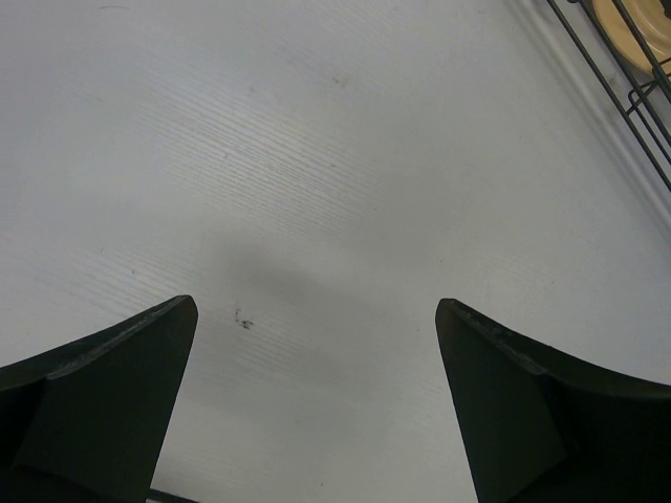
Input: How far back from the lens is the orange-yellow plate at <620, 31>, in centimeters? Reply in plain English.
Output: The z-distance from the camera to the orange-yellow plate at <620, 31> is 30.6 cm.
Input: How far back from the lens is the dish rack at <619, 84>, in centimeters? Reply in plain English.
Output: The z-distance from the camera to the dish rack at <619, 84> is 32.7 cm.
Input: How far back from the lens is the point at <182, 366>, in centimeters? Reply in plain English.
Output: The z-distance from the camera to the point at <182, 366> is 13.8 cm.
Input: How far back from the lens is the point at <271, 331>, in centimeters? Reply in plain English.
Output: The z-distance from the camera to the point at <271, 331> is 29.6 cm.
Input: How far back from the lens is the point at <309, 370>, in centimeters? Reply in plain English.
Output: The z-distance from the camera to the point at <309, 370> is 30.5 cm.
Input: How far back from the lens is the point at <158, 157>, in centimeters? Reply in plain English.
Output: The z-distance from the camera to the point at <158, 157> is 26.9 cm.
